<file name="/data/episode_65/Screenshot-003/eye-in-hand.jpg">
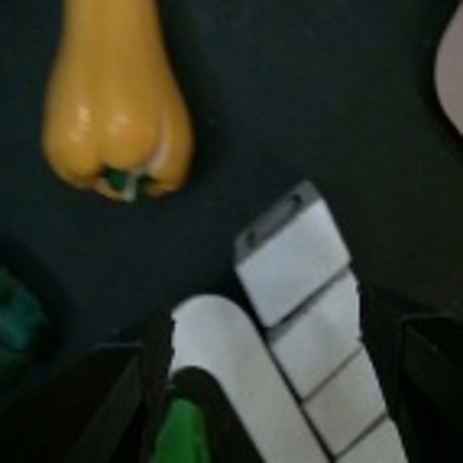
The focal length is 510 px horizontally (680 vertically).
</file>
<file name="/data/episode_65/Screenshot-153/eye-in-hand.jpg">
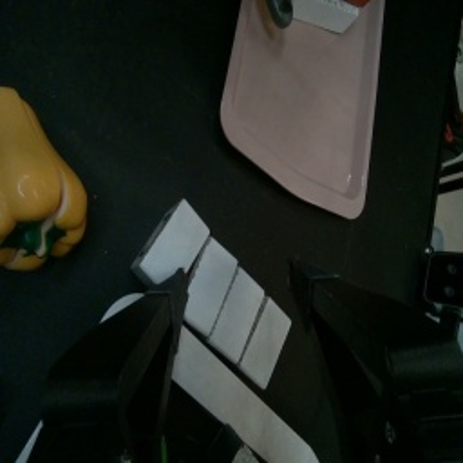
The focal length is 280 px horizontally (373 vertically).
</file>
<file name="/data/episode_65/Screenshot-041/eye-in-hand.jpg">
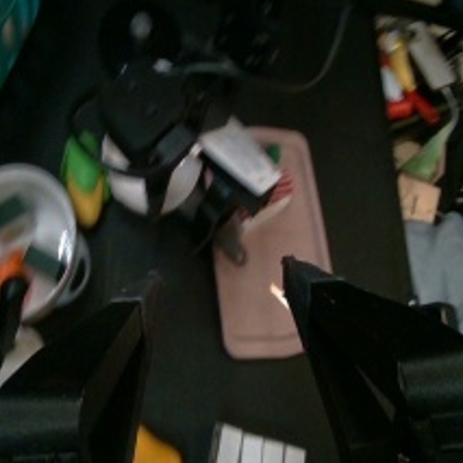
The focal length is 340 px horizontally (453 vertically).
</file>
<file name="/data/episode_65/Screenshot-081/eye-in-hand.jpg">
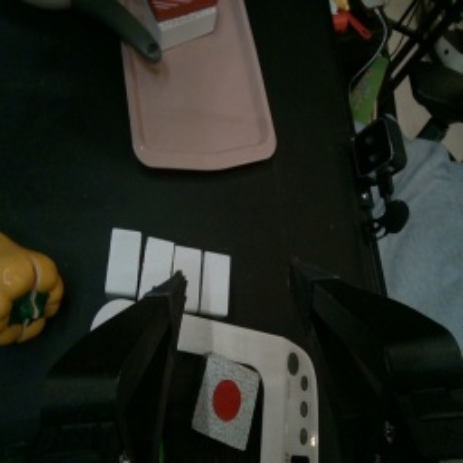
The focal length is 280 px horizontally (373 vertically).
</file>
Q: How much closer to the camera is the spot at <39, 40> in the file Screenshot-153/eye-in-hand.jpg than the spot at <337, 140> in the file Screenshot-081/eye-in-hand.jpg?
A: 194 mm
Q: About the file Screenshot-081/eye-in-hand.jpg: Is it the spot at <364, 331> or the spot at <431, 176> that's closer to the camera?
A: The spot at <364, 331>
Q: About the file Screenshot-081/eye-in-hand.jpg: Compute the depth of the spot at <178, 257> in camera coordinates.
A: About 216 mm
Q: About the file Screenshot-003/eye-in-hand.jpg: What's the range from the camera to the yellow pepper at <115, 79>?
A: About 167 mm
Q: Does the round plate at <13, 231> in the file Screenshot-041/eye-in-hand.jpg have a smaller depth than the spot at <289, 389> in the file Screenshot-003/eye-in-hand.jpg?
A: No
